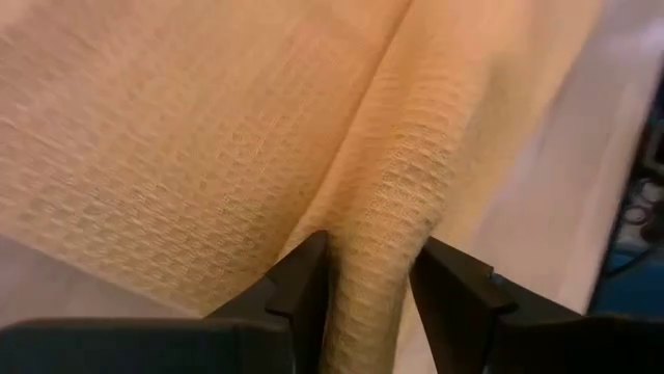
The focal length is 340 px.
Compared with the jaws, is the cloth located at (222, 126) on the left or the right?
Looks like left.
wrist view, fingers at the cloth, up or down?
I'd say up.
